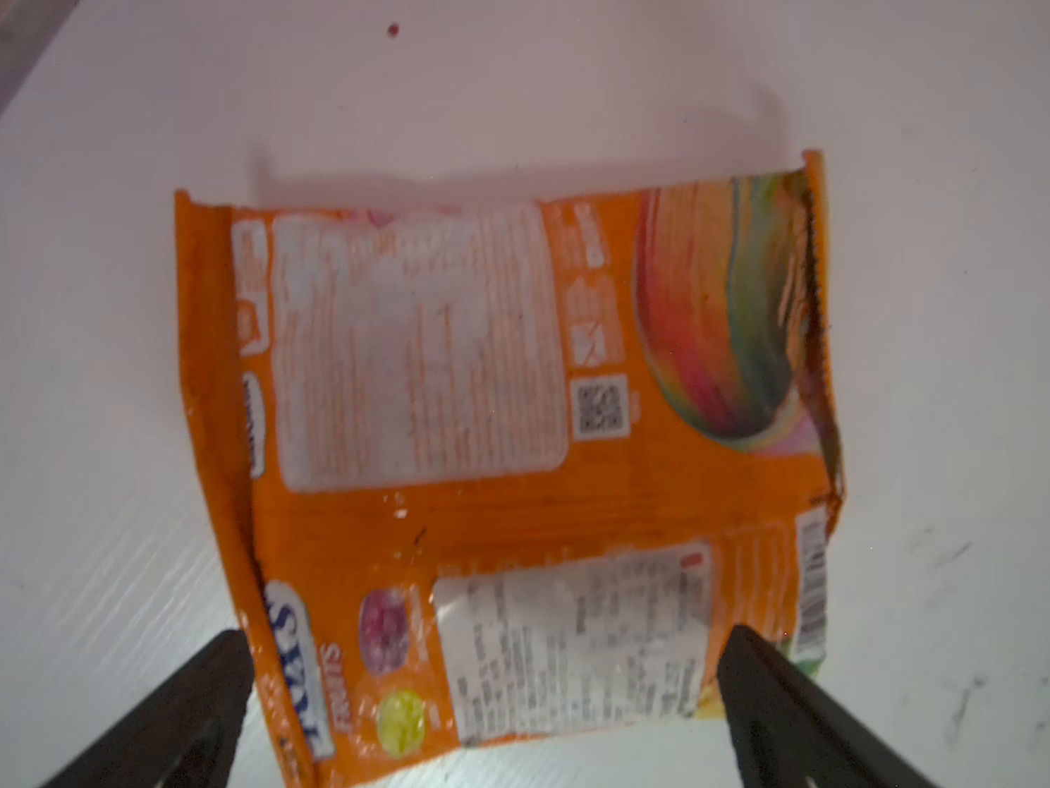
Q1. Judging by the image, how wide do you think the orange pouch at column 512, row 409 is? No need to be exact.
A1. About 14 cm.

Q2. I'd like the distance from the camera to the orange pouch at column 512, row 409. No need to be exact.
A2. Its depth is about 10 cm.

